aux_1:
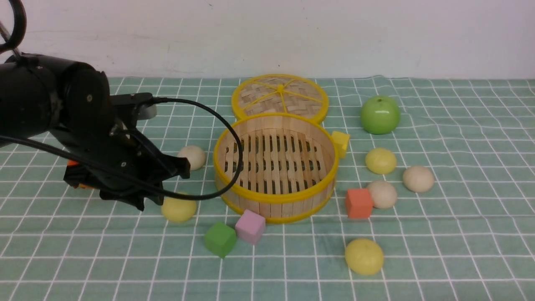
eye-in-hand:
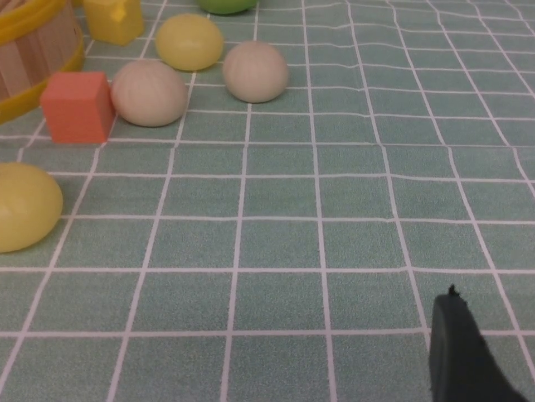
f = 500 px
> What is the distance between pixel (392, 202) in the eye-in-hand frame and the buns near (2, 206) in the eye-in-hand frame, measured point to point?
8.6 in.
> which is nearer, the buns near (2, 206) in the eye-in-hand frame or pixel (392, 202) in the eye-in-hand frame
The buns near (2, 206) in the eye-in-hand frame.
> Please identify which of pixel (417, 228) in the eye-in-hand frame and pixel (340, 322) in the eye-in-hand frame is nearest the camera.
Pixel (340, 322) in the eye-in-hand frame.
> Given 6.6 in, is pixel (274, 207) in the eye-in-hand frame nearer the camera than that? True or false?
False.
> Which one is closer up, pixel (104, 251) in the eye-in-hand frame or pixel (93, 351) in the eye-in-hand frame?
Pixel (93, 351) in the eye-in-hand frame.
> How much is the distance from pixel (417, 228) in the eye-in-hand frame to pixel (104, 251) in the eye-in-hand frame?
7.1 in.
